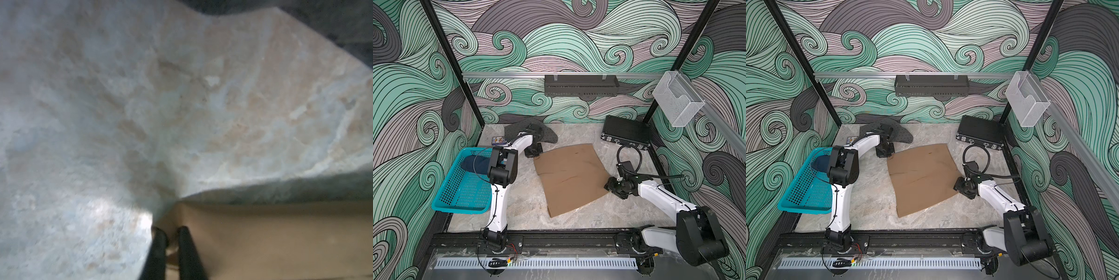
Relative to pixel (181, 51), pixel (209, 199) is further back by 2 cm.
The direct distance between pixel (127, 215) and pixel (181, 51) works out to 10 cm.
In this image, the depth of pixel (330, 36) is roughly 9 cm.
Along the camera's viewing axis, pixel (127, 215) is 10 cm out.
